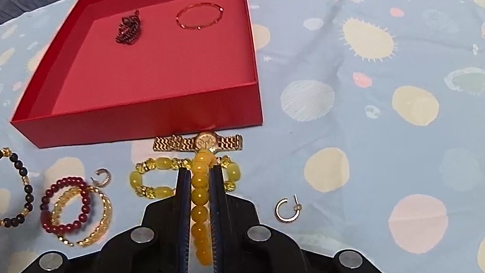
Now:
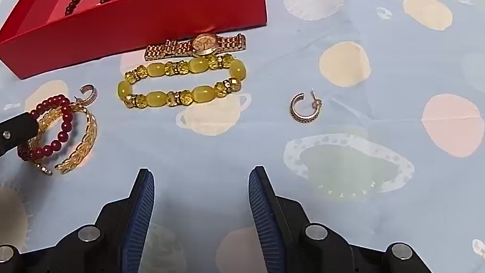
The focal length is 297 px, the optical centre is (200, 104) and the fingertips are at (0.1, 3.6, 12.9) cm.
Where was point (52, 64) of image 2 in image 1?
[68, 141]
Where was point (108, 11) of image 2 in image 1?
[120, 107]
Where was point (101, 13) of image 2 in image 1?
[114, 108]
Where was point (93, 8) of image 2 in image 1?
[106, 107]
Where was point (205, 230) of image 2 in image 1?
out of view
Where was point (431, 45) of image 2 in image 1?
[413, 143]
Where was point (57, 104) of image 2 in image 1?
[75, 184]
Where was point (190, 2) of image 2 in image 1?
[195, 104]
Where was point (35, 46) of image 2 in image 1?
[53, 125]
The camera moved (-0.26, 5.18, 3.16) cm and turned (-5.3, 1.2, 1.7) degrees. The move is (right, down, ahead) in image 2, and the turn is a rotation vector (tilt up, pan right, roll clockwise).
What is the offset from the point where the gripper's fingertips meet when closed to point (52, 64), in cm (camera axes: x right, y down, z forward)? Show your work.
Match in image 1: (68, 141)
Lens distortion: too large to triangulate
Depth: about 23.9 cm
Right of the camera: about -13.3 cm
Down from the camera: about -3.6 cm
Offset = (right, down, depth) - fingertips = (-13.3, -3.6, 23.9) - (0.1, 3.6, 12.9) = (-13.4, -7.2, 11.0) cm
Would the fingertips close on that exact spot? no
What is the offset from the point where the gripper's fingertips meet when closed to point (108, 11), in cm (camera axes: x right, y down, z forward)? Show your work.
Match in image 1: (120, 107)
Lens distortion: too large to triangulate
Depth: about 19.6 cm
Right of the camera: about -6.6 cm
Down from the camera: about -6.6 cm
Offset = (right, down, depth) - fingertips = (-6.6, -6.6, 19.6) - (0.1, 3.6, 12.9) = (-6.7, -10.2, 6.7) cm
Would the fingertips close on that exact spot? no
